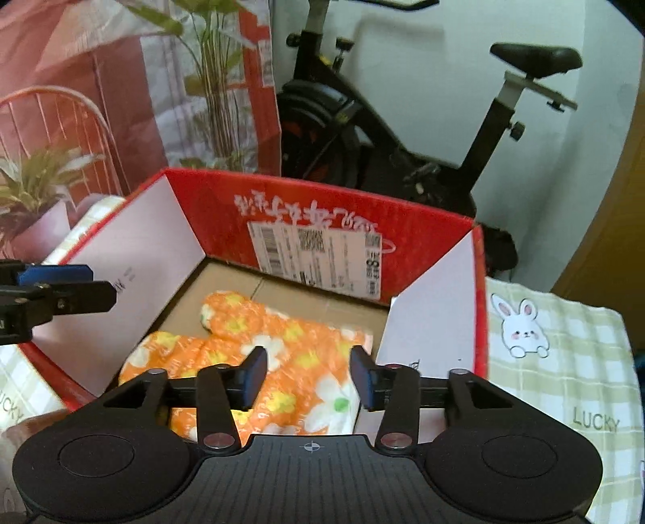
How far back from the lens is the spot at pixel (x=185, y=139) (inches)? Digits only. 24.4
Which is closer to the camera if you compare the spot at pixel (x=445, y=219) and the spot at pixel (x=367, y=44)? spot at pixel (x=445, y=219)
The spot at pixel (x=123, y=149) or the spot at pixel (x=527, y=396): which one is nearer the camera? spot at pixel (x=527, y=396)
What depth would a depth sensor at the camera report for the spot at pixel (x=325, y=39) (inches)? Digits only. 28.6
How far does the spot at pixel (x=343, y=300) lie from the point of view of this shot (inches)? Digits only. 12.2
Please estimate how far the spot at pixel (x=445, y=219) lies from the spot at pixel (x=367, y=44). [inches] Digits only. 40.6
